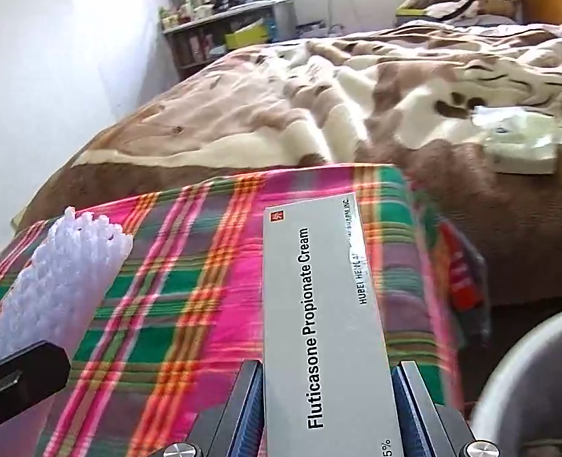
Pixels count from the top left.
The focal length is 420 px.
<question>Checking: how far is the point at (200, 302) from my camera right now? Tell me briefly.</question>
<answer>Close to 32.8 cm.</answer>
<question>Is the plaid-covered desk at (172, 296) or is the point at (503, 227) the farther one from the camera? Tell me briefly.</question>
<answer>the point at (503, 227)</answer>
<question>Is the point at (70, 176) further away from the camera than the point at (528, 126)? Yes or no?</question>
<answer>yes</answer>
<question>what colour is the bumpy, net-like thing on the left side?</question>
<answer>white</answer>
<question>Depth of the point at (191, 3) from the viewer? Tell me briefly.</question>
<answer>Somewhere near 229.7 cm.</answer>
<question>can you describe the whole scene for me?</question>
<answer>a gripper holds a pale medicine box above a surface covered in bright pink, green and orange plaid cloth, with a white net-like object off to the left. behind that is a bed with a brown and cream blanket, with a clear plastic package resting on it. there's a white wall and a cluttered shelf or table in the background, and part of a pale round container at the lower right.</answer>
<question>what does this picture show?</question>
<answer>a gripper is holding a box of fluticasone propionate cream over a colorful plaid cloth, with a bed behind it.</answer>
